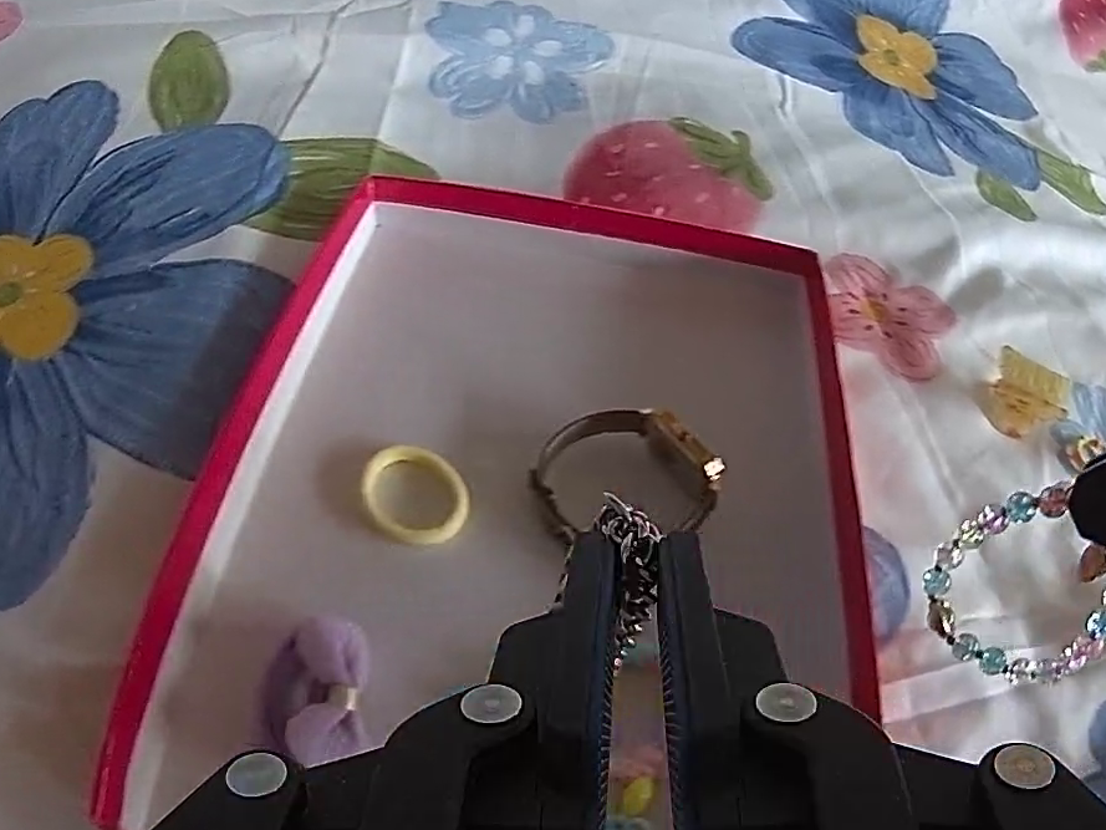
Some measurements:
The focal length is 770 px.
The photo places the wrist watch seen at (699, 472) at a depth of 26.4 cm.
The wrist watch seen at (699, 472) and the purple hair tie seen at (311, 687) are 14.6 cm apart.
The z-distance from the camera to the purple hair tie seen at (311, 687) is 19.4 cm.
